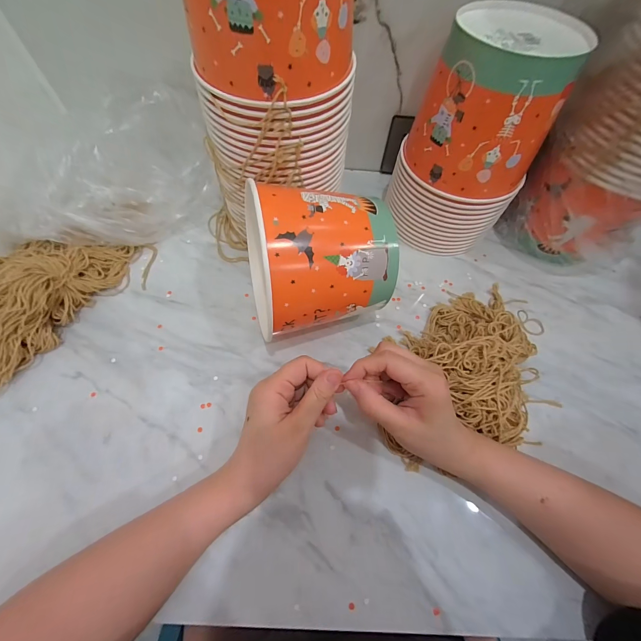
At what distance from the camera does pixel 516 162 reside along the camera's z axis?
33.4cm

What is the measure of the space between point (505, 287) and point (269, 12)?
16.12 inches

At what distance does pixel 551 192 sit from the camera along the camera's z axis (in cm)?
38.4

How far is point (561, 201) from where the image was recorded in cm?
37.4

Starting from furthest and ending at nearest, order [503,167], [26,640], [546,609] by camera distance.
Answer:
[503,167], [546,609], [26,640]

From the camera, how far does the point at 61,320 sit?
1.183ft

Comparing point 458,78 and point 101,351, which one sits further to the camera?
point 101,351

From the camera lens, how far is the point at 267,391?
0.839ft

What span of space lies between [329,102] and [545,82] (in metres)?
0.21

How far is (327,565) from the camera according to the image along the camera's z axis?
0.902 ft

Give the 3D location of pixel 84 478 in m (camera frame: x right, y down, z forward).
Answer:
(-0.237, 0.159, 0.303)

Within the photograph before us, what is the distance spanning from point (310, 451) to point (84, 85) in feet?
2.11

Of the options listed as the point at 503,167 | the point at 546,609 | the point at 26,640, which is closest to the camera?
the point at 26,640

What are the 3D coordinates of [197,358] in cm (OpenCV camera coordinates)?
(-14.7, 4.6, 36.0)

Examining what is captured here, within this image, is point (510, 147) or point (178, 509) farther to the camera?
point (510, 147)

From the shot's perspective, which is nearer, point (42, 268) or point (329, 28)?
point (329, 28)

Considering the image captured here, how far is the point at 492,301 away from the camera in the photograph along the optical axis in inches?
16.36

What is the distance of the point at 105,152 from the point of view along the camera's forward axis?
384 mm

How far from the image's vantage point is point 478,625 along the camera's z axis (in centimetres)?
26.1

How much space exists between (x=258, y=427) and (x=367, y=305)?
16.3 cm

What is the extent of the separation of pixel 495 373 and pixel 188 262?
1.328 feet

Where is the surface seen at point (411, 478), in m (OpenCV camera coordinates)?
(0.094, 0.165, 0.311)

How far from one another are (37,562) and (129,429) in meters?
0.12
